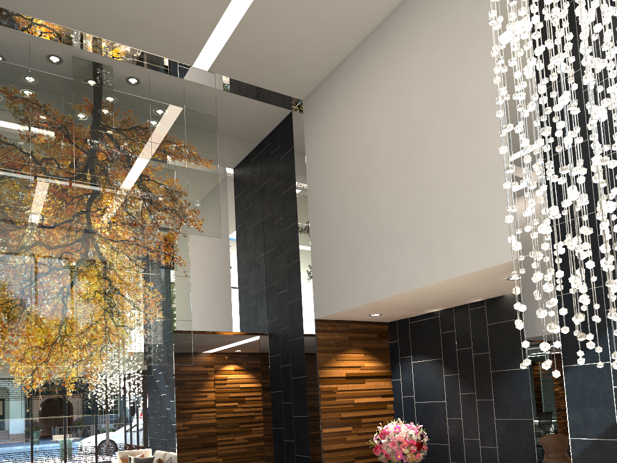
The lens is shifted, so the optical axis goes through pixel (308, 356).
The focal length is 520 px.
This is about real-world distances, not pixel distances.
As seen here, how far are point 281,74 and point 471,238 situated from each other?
3.72 meters

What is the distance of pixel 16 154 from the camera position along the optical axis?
574 centimetres

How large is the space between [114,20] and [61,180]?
1.82 meters

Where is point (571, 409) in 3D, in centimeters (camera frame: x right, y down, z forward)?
(203, 41, 400)

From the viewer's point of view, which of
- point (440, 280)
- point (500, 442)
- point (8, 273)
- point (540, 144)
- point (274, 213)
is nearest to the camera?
point (540, 144)

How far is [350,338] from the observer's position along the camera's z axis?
735cm

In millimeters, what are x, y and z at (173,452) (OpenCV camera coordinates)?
(-1888, 1340, 7252)

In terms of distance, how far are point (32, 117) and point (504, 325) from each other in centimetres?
588

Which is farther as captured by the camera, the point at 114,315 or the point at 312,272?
the point at 312,272

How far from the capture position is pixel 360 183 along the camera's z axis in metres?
6.24

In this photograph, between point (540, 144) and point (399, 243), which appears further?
point (399, 243)

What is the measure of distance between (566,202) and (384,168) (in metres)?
3.66

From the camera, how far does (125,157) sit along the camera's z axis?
6380 mm

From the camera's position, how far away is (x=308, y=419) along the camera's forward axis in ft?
23.7

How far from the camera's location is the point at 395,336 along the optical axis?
25.0 ft

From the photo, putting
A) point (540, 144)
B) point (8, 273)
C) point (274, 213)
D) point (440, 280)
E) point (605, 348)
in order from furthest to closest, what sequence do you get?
point (274, 213) > point (8, 273) > point (440, 280) > point (605, 348) > point (540, 144)

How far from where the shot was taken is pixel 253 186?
8364 millimetres

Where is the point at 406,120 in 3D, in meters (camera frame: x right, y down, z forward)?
(1.05, -2.53, 5.56)

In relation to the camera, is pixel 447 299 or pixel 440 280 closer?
pixel 440 280

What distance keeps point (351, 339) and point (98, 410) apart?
3.44 m

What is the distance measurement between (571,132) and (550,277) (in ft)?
2.47

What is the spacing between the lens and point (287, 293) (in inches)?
304

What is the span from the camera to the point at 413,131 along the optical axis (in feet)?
17.9
